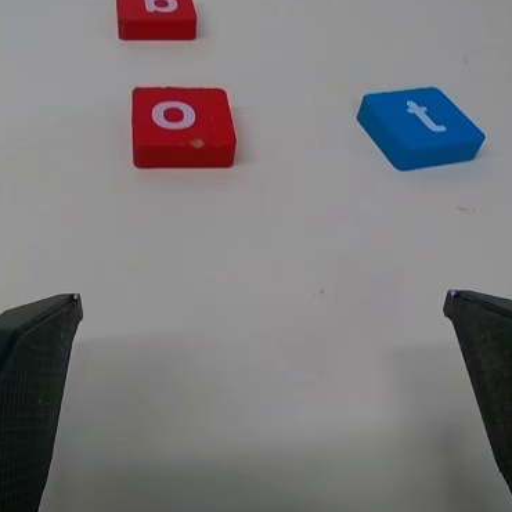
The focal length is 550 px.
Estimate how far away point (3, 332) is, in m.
0.076
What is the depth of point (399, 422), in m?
0.122
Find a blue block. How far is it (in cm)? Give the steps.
Pixel: (417, 128)
Opposite edges: (370, 134), (472, 122)
Size in the image = √((472 - 370)² + (134 - 122)²) = 103 px
True size ≈ 3.5 cm
Distance from the camera = focal length × true size / size in the image = 550 × 3.5 / 103 = 18.7 cm
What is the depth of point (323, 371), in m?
0.131
